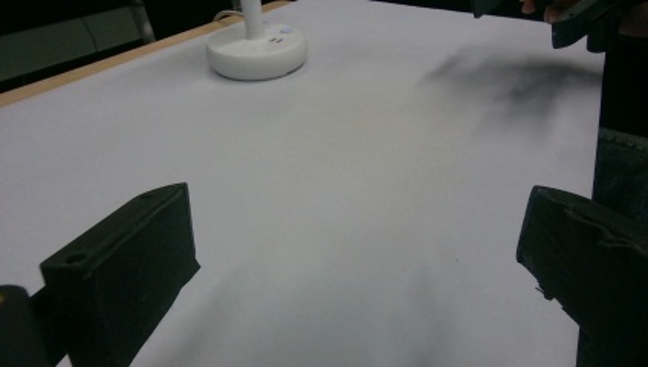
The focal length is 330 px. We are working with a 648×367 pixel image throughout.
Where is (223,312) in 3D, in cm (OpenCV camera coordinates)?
(-5.0, 6.4, 16.5)

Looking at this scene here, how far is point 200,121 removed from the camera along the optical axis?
30.6 centimetres

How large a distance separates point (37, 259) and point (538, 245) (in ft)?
0.82

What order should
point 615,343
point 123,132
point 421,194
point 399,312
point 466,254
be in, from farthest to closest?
1. point 123,132
2. point 421,194
3. point 466,254
4. point 399,312
5. point 615,343

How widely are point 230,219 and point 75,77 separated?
33.1 cm

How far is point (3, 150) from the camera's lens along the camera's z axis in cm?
27.8

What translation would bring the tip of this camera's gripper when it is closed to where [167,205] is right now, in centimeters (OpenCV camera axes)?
(-4.7, -0.2, -3.4)

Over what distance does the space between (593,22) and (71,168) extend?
0.41 metres

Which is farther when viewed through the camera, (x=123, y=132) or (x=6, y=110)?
(x=6, y=110)

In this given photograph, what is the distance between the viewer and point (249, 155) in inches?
10.43

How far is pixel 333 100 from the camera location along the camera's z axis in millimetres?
330

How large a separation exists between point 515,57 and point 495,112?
15.0 centimetres

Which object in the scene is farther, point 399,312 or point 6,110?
point 6,110

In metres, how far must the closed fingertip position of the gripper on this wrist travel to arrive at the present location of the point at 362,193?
0.12

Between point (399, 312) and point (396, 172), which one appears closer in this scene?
point (399, 312)

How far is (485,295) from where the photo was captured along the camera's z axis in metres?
0.17

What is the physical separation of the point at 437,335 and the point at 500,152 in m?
0.17

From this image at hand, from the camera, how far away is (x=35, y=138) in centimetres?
29.2

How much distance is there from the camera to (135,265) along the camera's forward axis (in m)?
0.07

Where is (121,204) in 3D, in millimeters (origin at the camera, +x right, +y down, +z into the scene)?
(-139, 14, 226)

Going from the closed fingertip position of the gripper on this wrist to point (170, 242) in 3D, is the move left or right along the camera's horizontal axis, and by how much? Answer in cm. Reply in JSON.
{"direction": "left", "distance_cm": 4.7}

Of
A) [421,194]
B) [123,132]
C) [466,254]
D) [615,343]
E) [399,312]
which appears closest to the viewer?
[615,343]

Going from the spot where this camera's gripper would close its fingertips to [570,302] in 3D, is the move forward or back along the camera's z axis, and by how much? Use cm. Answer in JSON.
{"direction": "back", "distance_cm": 3.9}

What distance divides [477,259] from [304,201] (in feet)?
0.36

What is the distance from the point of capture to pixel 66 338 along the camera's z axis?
2.44 inches

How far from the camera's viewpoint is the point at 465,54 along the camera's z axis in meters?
0.41

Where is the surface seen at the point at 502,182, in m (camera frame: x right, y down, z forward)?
(0.125, -0.001, 0.233)
